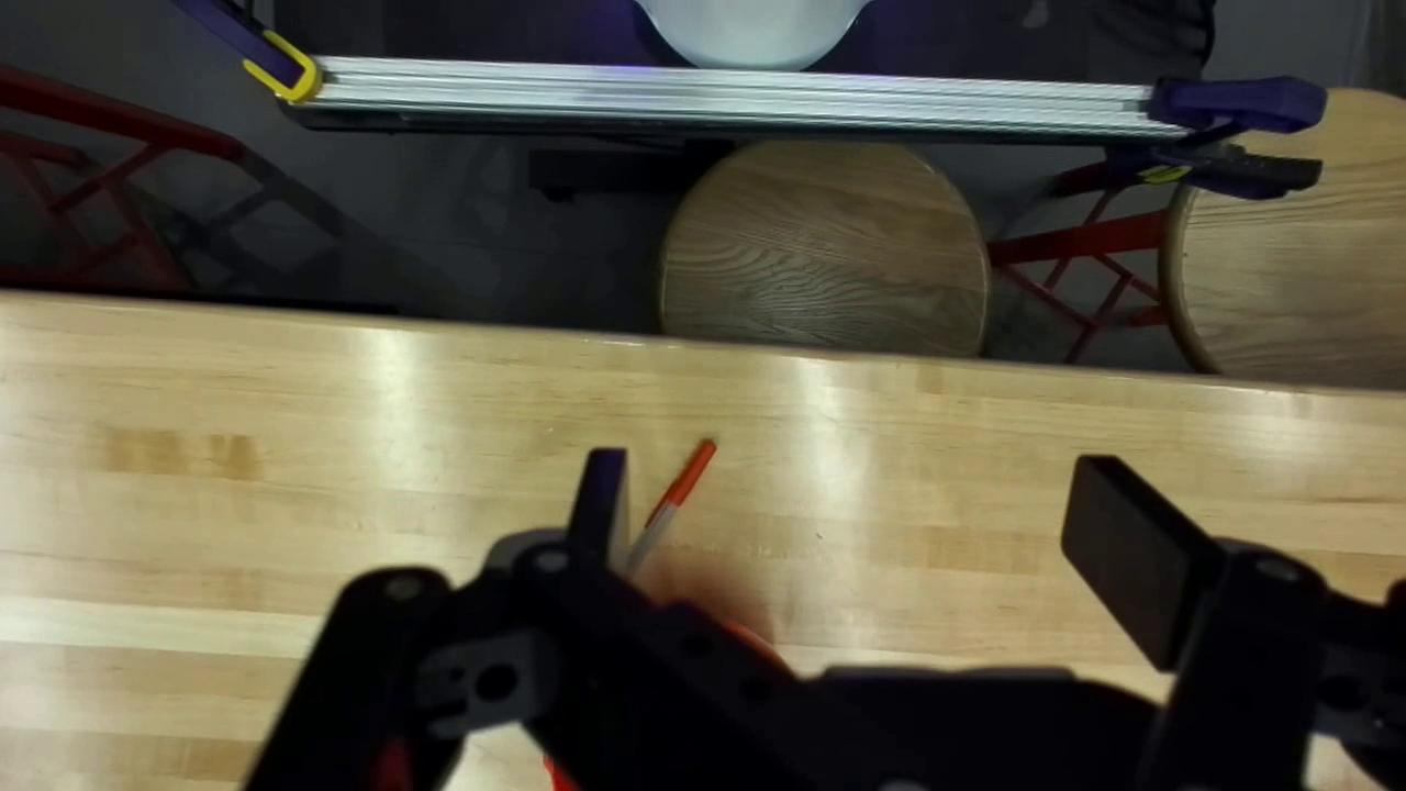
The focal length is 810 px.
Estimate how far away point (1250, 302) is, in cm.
80.3
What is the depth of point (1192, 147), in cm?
54.0
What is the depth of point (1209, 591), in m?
0.116
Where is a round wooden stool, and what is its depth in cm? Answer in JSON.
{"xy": [822, 243], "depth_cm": 79.5}
